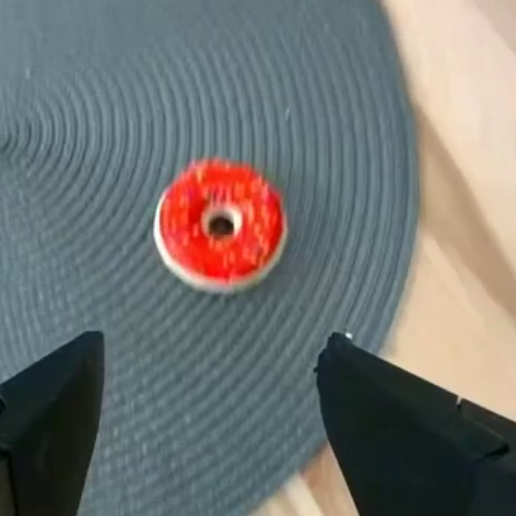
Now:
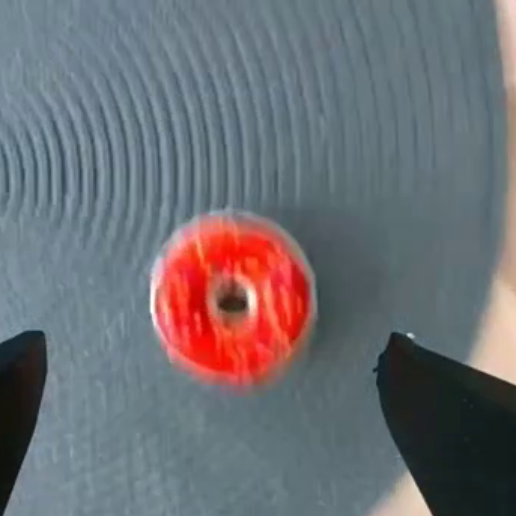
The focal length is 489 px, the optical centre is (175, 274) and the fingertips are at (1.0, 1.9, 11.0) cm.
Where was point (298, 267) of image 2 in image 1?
[274, 195]
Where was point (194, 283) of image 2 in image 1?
[194, 201]
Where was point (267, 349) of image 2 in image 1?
[251, 252]
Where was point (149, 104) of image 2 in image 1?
[158, 92]
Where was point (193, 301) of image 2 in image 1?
[192, 214]
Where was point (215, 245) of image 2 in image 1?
[212, 175]
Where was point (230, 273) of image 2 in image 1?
[222, 196]
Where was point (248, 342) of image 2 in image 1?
[235, 248]
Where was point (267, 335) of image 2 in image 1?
[251, 242]
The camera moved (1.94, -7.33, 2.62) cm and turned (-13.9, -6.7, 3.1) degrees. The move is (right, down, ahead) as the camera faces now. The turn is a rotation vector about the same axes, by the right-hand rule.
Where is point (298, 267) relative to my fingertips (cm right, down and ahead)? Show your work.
In image 1: (274, 195)
Lens distortion: small
With the camera's turn undone = (274, 195) rotated by (13.9, 6.7, -3.1) degrees = (337, 53)
Shift in y = 53 - 267 = -214 px
Pixels from centre = 53 - 274 = -221 px
Depth = (focal length * move down - pixels from centre * move ahead) / shift = (489 * (-7.33) - (-221) * 2.62) / (-214) = (-3584.37 - (-579.02)) / (-214) = -3005.35 / (-214) = 14.0 cm
Right of the camera = (x - centre x) * depth / focal length = (298 - 175) * 14.0 / 489 = 3.5 cm
Down from the camera = (y - centre y) * depth / focal length = (267 - 274) * 14.0 / 489 = -0.2 cm
Offset = (right, down, depth) - fingertips = (3.5, -0.2, 14.0) - (1.0, 1.9, 11.0) = (2.5, -2.1, 3.0) cm
If I closed now, would that point be between the fingertips? no
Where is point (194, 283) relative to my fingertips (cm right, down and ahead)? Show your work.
In image 1: (194, 201)
Lens distortion: small
With the camera's turn undone = (194, 201) rotated by (13.9, 6.7, -3.1) degrees = (248, 68)
Shift in y = 68 - 283 = -215 px
Pixels from centre = 68 - 274 = -206 px
Depth = (focal length * move down - pixels from centre * move ahead) / shift = (489 * (-7.33) - (-206) * 2.62) / (-215) = (-3584.37 - (-539.72)) / (-215) = -3044.65 / (-215) = 14.2 cm
Right of the camera = (x - centre x) * depth / focal length = (194 - 175) * 14.2 / 489 = 0.6 cm
Down from the camera = (y - centre y) * depth / focal length = (283 - 274) * 14.2 / 489 = 0.3 cm
Offset = (right, down, depth) - fingertips = (0.6, 0.3, 14.2) - (1.0, 1.9, 11.0) = (-0.4, -1.6, 3.2) cm
If I closed now, would that point be between the fingertips? no
